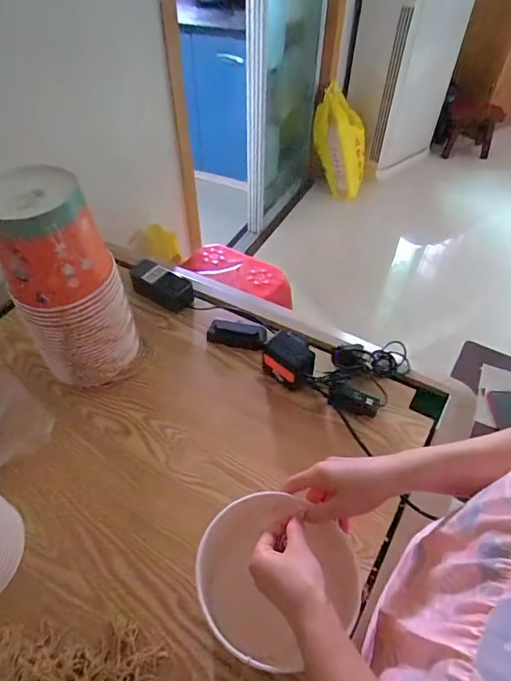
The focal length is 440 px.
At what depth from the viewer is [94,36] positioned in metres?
1.143

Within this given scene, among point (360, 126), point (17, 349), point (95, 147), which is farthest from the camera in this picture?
point (360, 126)

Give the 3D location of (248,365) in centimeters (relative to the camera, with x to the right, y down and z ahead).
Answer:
(-1.6, 4.6, 76.9)

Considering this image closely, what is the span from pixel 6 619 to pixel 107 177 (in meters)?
1.371

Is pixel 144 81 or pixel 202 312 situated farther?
pixel 144 81

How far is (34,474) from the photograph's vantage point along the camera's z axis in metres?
0.612

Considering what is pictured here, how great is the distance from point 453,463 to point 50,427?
55.0 cm

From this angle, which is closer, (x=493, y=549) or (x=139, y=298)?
(x=493, y=549)

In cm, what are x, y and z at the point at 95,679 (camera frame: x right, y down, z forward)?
(-17.2, 36.4, 43.7)

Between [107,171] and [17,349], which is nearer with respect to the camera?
[17,349]

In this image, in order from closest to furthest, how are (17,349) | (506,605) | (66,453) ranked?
(506,605) < (66,453) < (17,349)

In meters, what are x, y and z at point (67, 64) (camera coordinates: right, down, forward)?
(-0.517, -0.748, 1.223)

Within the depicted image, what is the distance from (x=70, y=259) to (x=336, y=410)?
17.80 inches

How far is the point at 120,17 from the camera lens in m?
1.085

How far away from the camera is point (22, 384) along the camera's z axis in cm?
69.0

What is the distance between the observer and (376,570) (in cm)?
56.9

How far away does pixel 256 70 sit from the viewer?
6.657ft

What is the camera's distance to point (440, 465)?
438 millimetres

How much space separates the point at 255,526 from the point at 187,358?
0.344 m

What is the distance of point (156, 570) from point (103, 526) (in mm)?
96

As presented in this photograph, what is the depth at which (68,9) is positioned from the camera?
1.063 meters

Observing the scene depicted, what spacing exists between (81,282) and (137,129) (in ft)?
3.147

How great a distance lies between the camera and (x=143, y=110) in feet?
4.338
